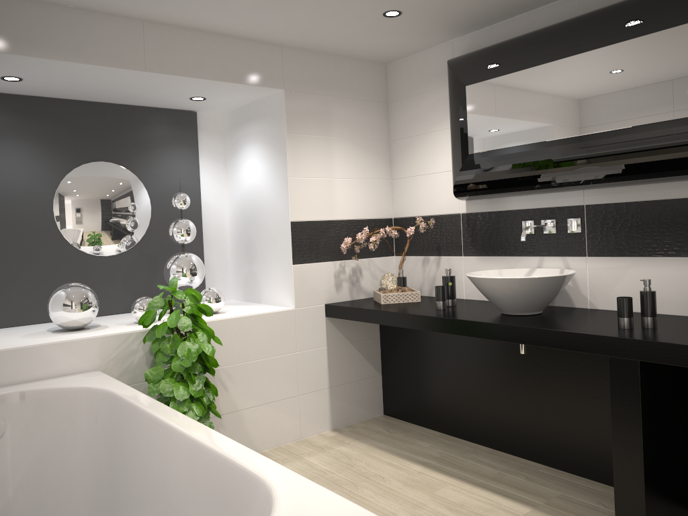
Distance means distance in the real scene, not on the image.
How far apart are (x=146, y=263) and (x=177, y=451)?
88.2 inches

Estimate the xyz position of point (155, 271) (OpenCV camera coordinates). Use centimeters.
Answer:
(-130, 23, 409)

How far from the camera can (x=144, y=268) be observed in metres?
4.04

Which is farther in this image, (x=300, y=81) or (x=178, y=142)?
(x=178, y=142)

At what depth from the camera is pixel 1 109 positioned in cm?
354

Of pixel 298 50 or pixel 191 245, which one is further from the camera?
pixel 191 245

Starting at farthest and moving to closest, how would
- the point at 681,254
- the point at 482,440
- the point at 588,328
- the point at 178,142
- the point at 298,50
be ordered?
the point at 178,142 > the point at 298,50 > the point at 482,440 > the point at 681,254 > the point at 588,328

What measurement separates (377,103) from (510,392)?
2.18m

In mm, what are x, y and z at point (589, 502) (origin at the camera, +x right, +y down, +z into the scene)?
(1153, 1238, 2796)

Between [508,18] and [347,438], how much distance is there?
2.76 meters

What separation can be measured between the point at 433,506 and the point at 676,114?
2083mm

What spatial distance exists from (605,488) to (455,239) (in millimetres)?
1660

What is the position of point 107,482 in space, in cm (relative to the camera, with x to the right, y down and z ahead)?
(-102, 105, 257)

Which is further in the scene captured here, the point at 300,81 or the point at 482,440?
the point at 300,81

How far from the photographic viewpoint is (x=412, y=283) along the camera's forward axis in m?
4.24

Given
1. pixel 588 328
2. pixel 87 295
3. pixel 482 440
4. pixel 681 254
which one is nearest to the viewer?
pixel 588 328

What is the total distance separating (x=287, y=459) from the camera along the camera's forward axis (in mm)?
3499

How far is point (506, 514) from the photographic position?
2711 mm

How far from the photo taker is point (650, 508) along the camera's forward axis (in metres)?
2.37

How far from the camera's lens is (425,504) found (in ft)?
9.35

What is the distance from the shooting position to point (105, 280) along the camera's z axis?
3.89m

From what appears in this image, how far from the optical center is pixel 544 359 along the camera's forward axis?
3.21m

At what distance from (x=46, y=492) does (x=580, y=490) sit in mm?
2507
